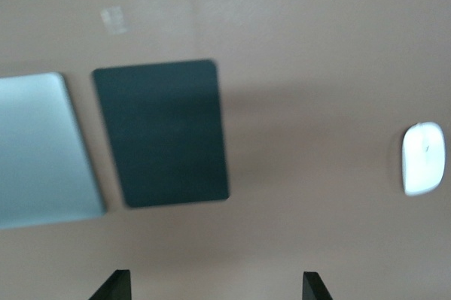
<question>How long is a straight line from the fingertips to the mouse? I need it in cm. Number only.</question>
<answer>40.5</answer>
